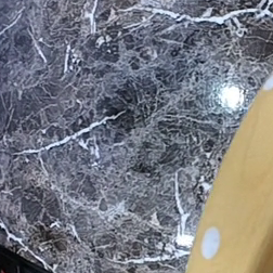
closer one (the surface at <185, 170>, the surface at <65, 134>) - The surface at <185, 170>
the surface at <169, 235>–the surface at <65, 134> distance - 20.8 cm
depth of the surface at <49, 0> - 53.3 cm
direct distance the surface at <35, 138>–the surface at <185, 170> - 28.6 cm
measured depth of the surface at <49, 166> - 53.4 cm
